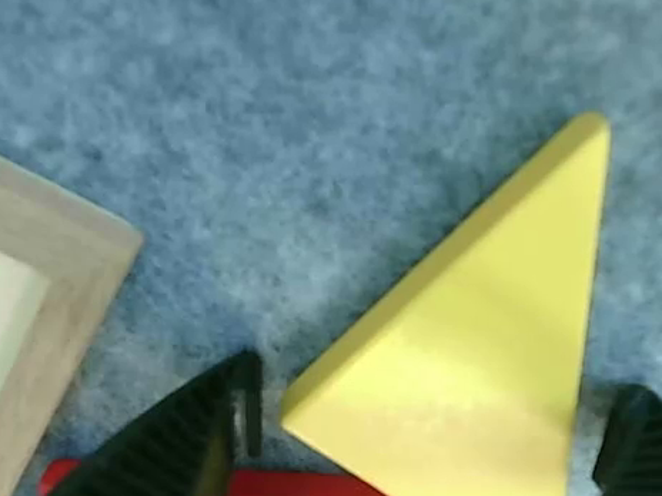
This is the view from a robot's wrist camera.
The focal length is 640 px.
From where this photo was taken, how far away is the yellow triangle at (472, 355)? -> 105 millimeters
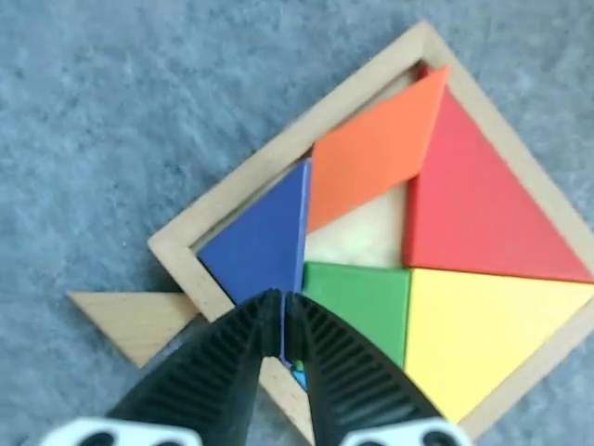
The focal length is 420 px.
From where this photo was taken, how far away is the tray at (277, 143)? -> 140 millimeters
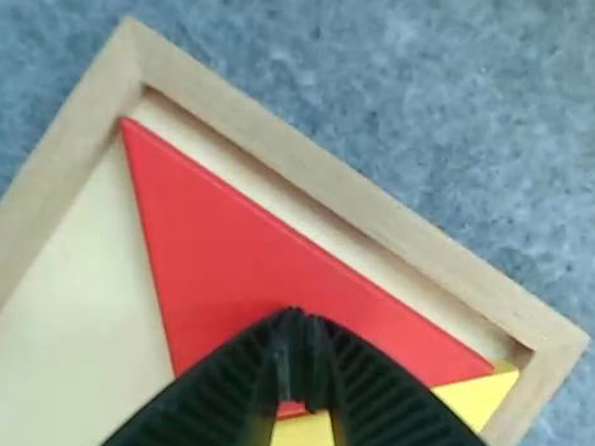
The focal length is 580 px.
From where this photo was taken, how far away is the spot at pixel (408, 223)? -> 123 millimeters
